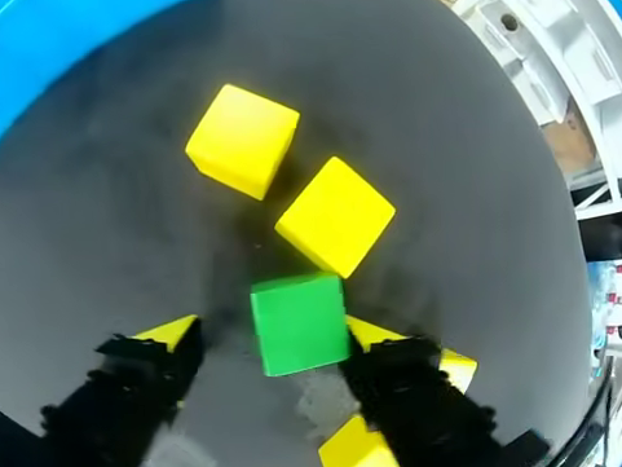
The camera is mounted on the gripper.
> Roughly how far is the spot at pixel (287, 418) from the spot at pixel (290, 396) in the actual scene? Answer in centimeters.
1.3
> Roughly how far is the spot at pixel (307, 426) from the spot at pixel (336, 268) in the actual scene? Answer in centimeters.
8.1
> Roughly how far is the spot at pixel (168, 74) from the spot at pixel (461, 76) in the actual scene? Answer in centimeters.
16.9
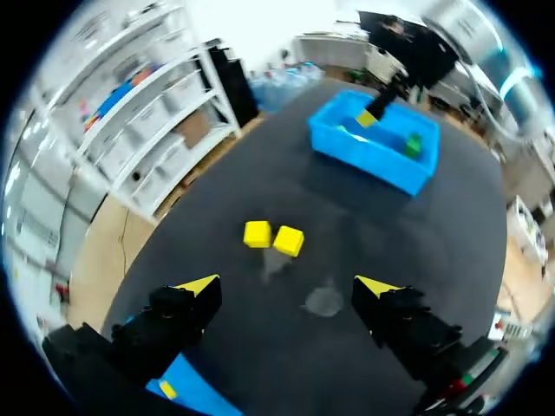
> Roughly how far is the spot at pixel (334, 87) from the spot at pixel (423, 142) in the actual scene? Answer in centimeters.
36.7
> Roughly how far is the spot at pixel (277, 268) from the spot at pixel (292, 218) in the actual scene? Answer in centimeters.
8.1
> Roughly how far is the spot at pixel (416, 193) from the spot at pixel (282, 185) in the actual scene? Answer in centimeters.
24.0
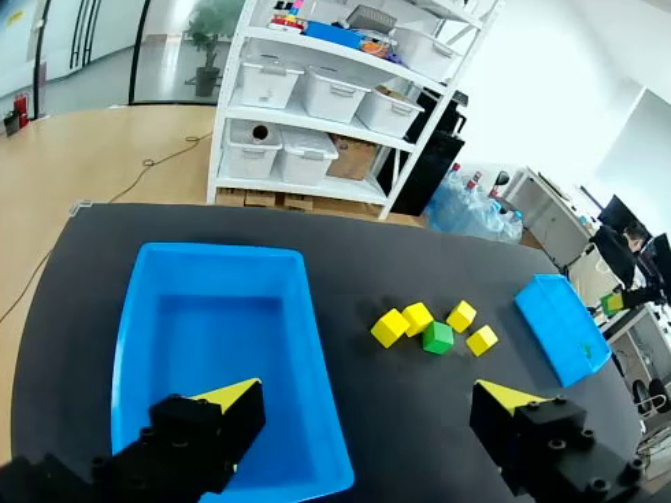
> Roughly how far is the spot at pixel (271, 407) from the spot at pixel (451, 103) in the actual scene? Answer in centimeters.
187.8
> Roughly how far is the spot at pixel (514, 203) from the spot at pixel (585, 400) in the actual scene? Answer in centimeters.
281.3
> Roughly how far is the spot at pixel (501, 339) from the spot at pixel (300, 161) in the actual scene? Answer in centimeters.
133.5
